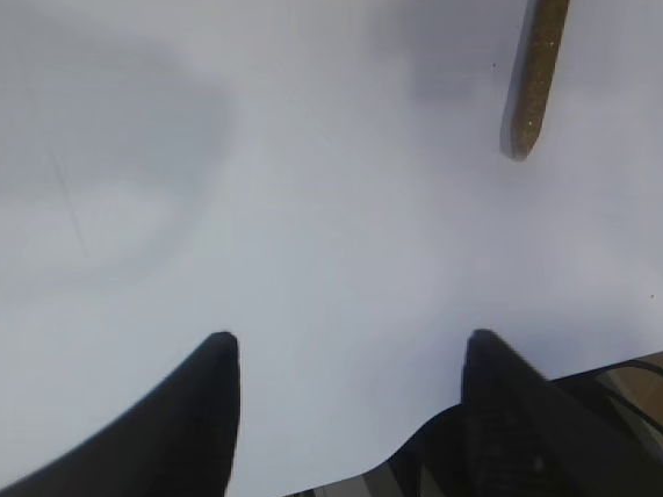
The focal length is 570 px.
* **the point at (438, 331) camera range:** 30.1 cm
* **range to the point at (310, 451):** 30.4 cm
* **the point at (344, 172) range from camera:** 27.5 cm
